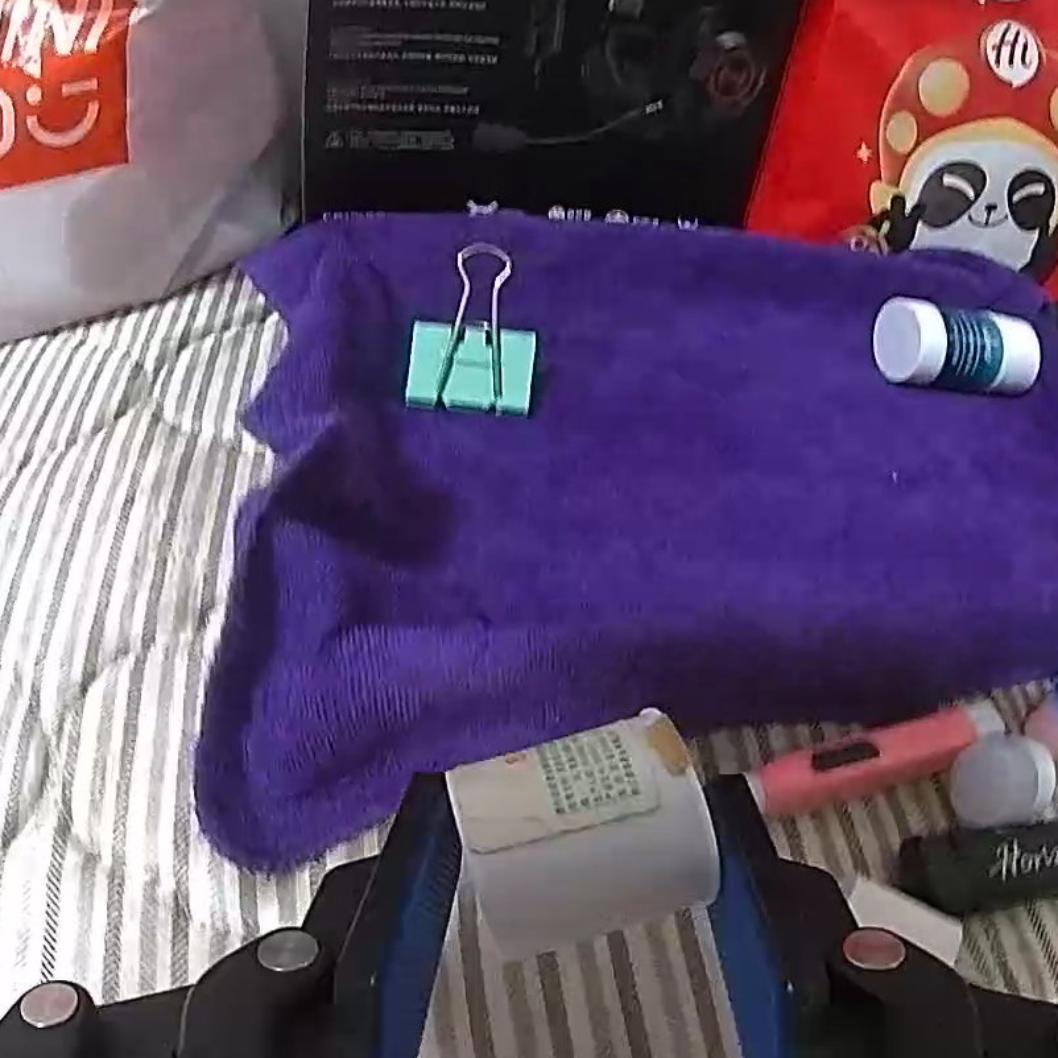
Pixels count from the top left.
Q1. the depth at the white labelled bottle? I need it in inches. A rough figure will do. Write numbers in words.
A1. Four inches

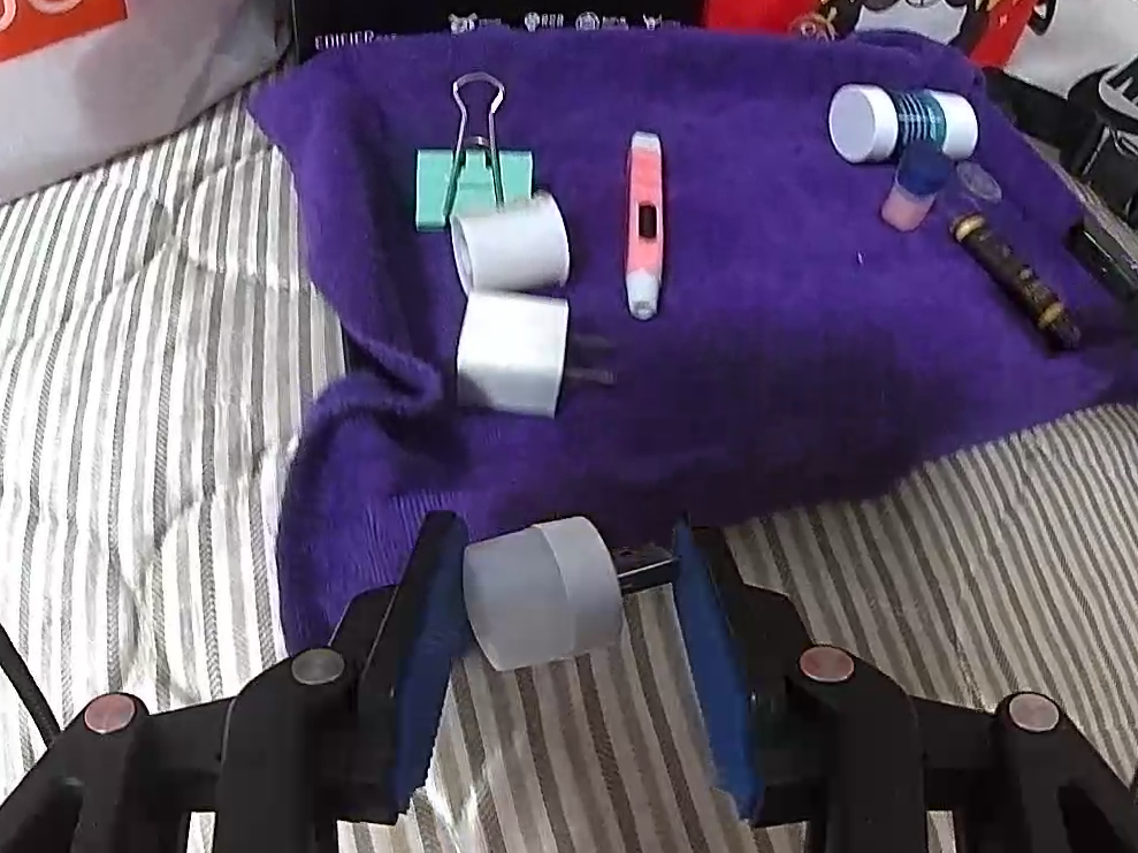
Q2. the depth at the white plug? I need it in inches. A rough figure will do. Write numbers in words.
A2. Seven inches

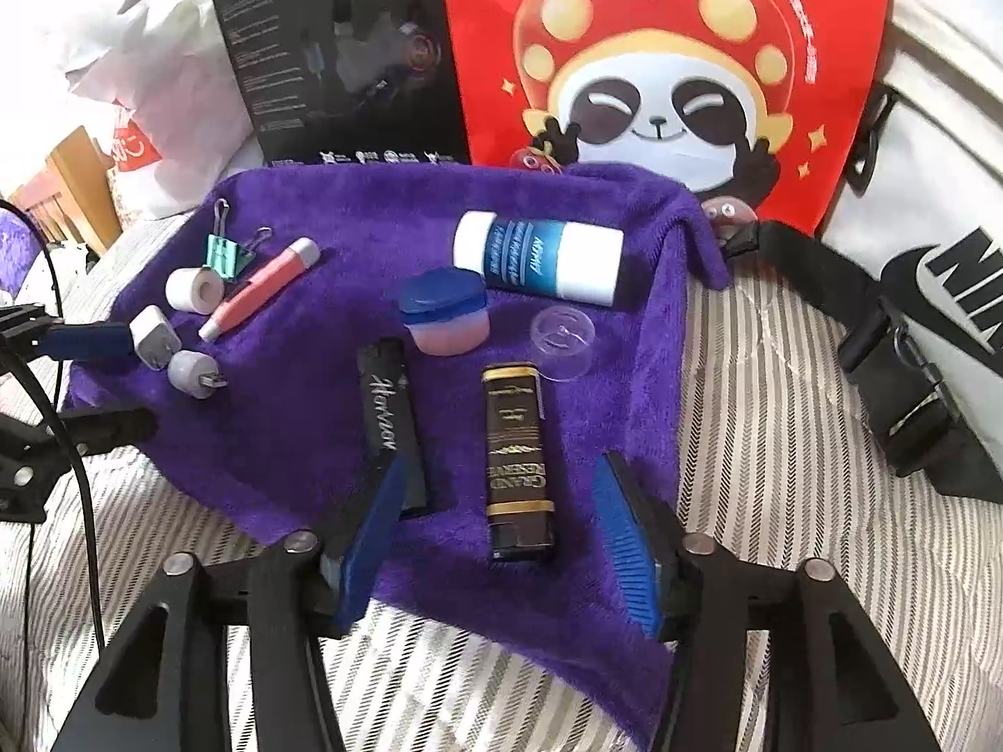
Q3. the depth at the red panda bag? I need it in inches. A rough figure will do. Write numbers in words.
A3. Six inches

